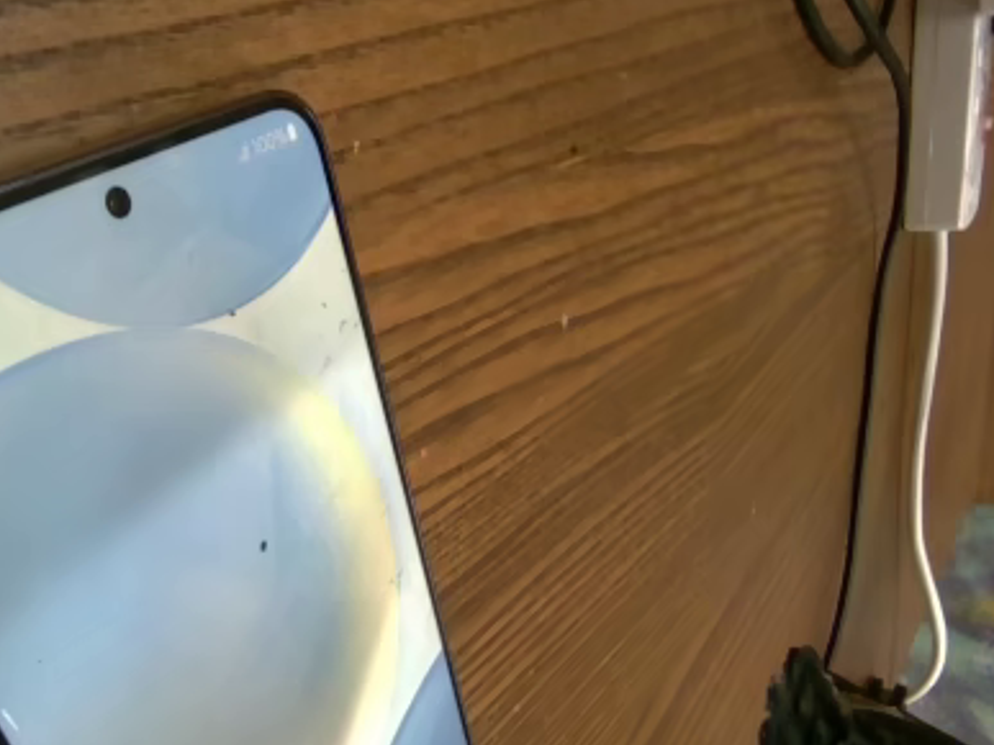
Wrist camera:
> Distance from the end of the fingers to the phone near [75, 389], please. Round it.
2 in
